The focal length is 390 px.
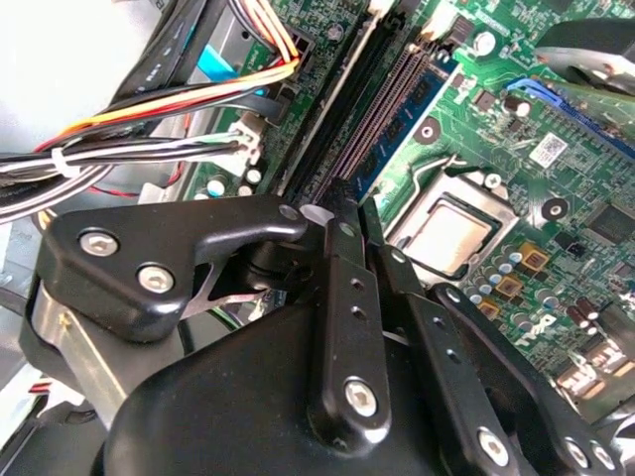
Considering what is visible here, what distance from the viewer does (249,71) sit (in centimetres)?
16.0

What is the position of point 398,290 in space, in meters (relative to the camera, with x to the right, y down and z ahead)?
(0.023, 0.016, 0.111)

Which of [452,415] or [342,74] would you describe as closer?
[452,415]

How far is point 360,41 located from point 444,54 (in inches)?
1.37

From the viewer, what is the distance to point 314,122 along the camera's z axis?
0.155 meters

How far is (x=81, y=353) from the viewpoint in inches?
2.80

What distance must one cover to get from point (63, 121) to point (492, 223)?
21.1cm

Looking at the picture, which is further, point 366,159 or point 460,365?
point 366,159

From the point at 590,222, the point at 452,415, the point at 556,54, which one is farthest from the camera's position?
the point at 590,222

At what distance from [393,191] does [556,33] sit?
0.278ft

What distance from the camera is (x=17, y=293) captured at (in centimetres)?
14.1

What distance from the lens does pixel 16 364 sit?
0.130 m

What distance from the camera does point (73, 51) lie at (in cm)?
17.3

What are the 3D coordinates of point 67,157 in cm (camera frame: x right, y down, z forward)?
(-7.6, -2.4, 11.9)

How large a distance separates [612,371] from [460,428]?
0.213 metres

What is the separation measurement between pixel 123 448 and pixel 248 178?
0.426ft

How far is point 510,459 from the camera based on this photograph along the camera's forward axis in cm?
6.7

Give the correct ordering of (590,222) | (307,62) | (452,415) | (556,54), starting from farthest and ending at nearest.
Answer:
1. (590,222)
2. (307,62)
3. (556,54)
4. (452,415)

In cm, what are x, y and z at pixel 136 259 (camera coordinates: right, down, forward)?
(-3.5, 0.5, 7.6)

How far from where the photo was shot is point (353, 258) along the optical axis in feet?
0.367

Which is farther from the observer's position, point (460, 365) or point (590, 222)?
point (590, 222)

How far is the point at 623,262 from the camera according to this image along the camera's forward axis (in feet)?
0.649
